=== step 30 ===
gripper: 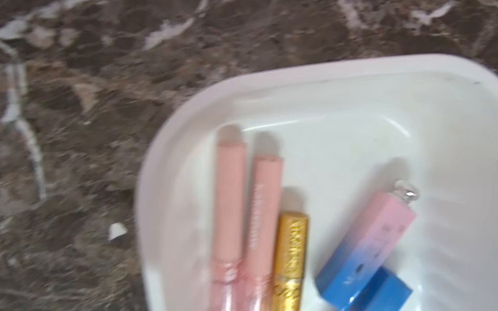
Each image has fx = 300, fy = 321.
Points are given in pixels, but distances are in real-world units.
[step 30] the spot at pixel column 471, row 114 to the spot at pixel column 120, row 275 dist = 8 in
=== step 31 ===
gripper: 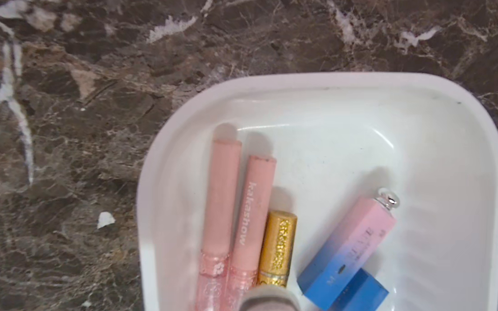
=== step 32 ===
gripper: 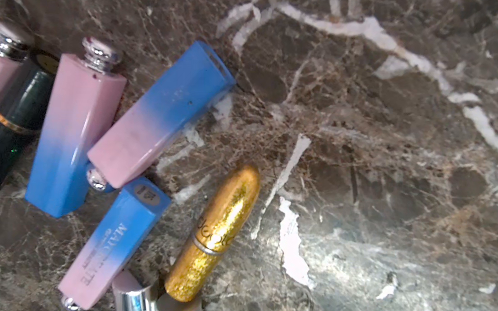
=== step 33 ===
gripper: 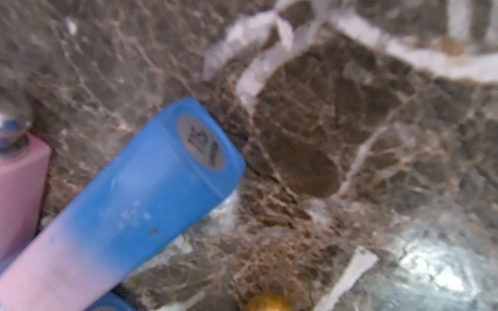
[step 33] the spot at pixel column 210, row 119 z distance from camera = 3 in
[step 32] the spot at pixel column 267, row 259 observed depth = 6 in
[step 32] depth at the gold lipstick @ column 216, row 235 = 5 in
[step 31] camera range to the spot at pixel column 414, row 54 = 8 in
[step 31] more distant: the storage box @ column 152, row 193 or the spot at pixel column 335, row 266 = the spot at pixel column 335, row 266
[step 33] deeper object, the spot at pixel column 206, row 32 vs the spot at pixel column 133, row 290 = the spot at pixel column 133, row 290
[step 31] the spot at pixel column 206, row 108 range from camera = 5 in
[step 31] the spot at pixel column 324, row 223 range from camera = 8 in
